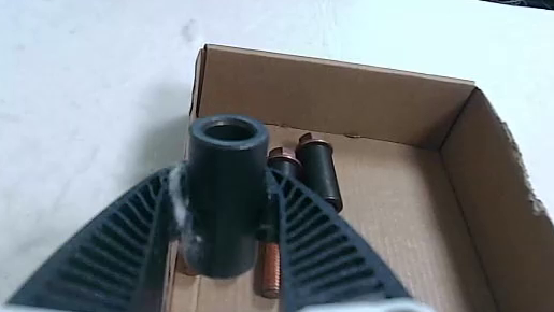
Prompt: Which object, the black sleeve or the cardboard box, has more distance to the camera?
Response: My answer is the cardboard box.

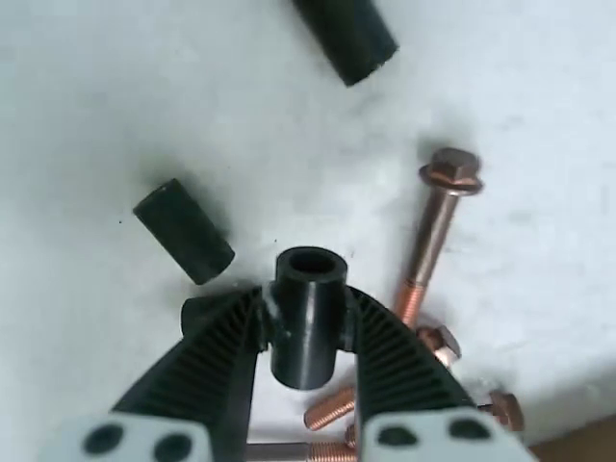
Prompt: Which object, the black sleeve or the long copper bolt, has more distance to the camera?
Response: My answer is the long copper bolt.

